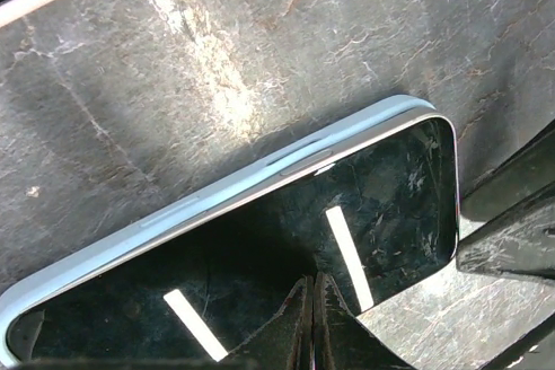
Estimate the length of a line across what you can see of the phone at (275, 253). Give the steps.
Real span ≈ 13.5 cm
Edge pixels: (68, 357), (455, 164)
Span in the image = √((455 − 68)² + (357 − 164)²) = 432 px
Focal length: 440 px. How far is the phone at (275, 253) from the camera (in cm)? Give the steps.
Distance = focal length × real span ÷ span in the image = 440 × 13.5 ÷ 432 = 13.8 cm
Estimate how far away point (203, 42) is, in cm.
11.5
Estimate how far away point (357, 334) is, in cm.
9.6
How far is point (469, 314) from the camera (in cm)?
24.1
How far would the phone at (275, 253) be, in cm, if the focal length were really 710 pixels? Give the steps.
Distance = focal length × real span ÷ span in the image = 710 × 13.5 ÷ 432 = 22.2 cm
